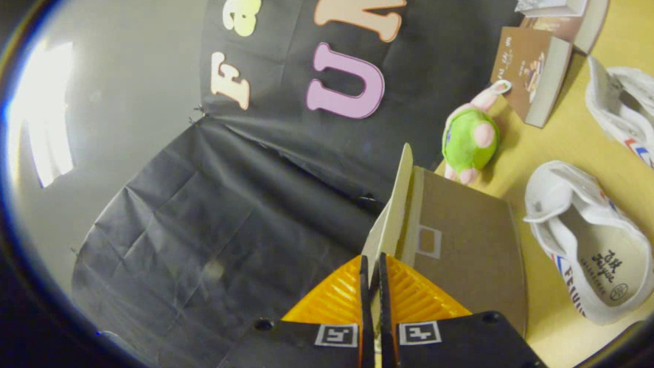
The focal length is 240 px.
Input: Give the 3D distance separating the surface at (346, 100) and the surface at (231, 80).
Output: 75.3 cm
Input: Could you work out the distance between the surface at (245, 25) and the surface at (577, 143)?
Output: 133.6 cm
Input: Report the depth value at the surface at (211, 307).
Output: 78.7 cm
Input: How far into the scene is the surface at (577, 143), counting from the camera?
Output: 17.2 cm
